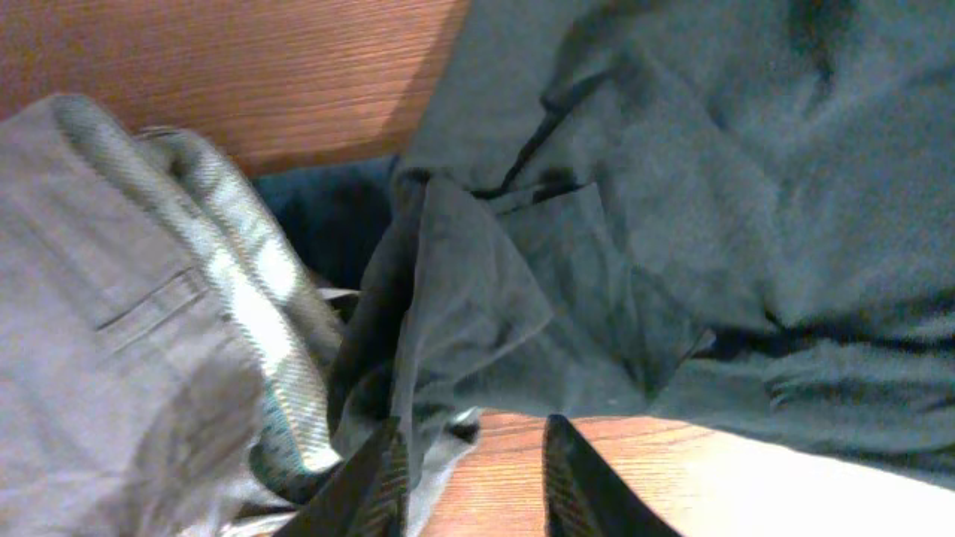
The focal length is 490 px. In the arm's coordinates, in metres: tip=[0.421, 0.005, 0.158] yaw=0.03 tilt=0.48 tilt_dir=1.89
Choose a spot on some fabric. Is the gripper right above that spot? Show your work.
Fabric: at (170, 321)
Where the gripper would land: (519, 340)
Offset right in the picture ≈ -0.139 m
Offset up in the picture ≈ 0.011 m
Picture right, in the arm's axes = (cos(yaw), sin(yaw)) = (cos(0.03), sin(0.03)) = (1.000, 0.030)
Picture up, in the arm's axes = (-sin(yaw), cos(yaw)) = (-0.030, 1.000)
Move = offset right · picture right + offset up · picture up = -0.139 · (1.000, 0.030) + 0.011 · (-0.030, 1.000) = (-0.139, 0.007) m
New position = tip + move = (0.421, 0.005) + (-0.139, 0.007) = (0.282, 0.012) m
Length of the move = √((-0.139)² + 0.007²) = 0.139 m
Lined up (within 0.02 m)? 0.139 ≥ 0.02, so no
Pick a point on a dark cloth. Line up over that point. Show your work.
Dark cloth: at (664, 252)
Where the gripper would land: (519, 340)
Offset right in the picture ≈ 0.071 m
Offset up in the picture ≈ 0.044 m
Picture right, in the arm's axes = (cos(yaw), sin(yaw)) = (cos(0.03), sin(0.03)) = (1.000, 0.030)
Picture up, in the arm's axes = (-sin(yaw), cos(yaw)) = (-0.030, 1.000)
Move = offset right · picture right + offset up · picture up = 0.071 · (1.000, 0.030) + 0.044 · (-0.030, 1.000) = (0.070, 0.046) m
New position = tip + move = (0.421, 0.005) + (0.070, 0.046) = (0.491, 0.051) m
Length of the move = √(0.070² + 0.046²) = 0.084 m
Lined up before the move (within 0.02 m)? 0.084 ≥ 0.02, so no
